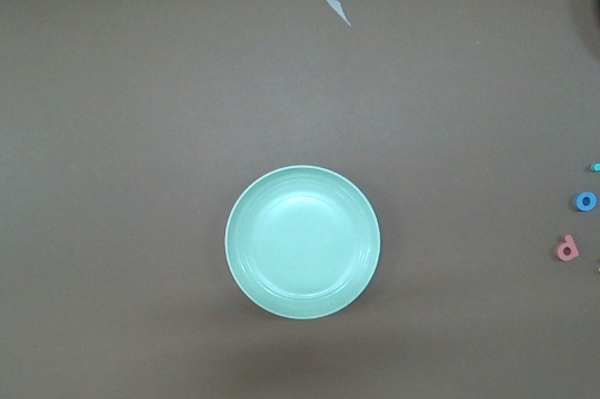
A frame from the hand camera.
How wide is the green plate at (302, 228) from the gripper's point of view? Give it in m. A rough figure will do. approx. 0.20 m
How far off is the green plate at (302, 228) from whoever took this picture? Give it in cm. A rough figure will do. approx. 57 cm
